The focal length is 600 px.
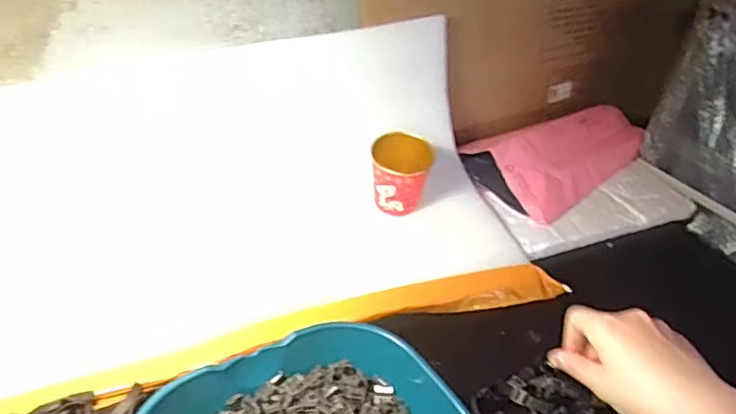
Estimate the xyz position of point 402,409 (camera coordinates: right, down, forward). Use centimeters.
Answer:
(2.5, 14.9, 44.4)

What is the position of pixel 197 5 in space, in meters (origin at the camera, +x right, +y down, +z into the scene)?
(-0.174, -0.206, 0.616)

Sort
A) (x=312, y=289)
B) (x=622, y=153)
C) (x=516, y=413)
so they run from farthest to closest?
(x=622, y=153)
(x=312, y=289)
(x=516, y=413)

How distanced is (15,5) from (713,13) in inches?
30.20

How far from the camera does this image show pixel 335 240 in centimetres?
70.0

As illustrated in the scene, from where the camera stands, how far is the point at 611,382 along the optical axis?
39.9 cm

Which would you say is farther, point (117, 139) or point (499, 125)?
point (499, 125)

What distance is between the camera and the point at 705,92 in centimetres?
75.2

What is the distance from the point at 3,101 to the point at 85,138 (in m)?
0.08

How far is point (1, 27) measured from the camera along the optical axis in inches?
21.42

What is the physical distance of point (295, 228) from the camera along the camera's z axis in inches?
27.67

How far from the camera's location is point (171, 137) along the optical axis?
0.66m

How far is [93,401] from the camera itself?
480 mm

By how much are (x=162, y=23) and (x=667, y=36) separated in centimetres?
80.2

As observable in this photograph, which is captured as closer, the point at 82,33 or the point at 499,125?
the point at 82,33

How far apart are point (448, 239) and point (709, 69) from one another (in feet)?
1.30

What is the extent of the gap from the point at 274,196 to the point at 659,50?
0.72m

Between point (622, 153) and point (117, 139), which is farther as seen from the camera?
point (622, 153)

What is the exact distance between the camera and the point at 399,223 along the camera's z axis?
2.258 ft

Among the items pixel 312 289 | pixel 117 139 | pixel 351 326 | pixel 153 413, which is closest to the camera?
pixel 153 413

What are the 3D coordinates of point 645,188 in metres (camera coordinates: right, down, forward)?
(0.354, -0.023, 0.771)

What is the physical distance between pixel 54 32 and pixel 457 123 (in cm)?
49.7

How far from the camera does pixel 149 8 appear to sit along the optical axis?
1.950 feet
